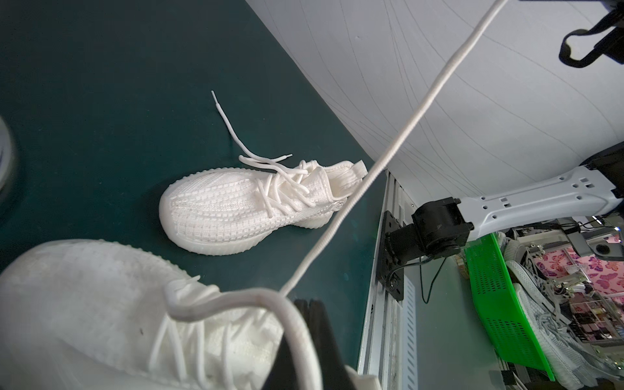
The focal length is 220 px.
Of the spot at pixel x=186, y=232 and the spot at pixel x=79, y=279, the spot at pixel x=186, y=232 is lower.
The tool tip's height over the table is 145 millimeters.
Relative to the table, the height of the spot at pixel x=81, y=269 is 48 millimeters.
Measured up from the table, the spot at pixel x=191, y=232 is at 27 millimeters.
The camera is 225 millimeters above the table.
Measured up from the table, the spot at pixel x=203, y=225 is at 32 millimeters.
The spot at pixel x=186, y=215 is 31 millimeters above the table.
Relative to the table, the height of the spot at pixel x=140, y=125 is 0 millimeters.
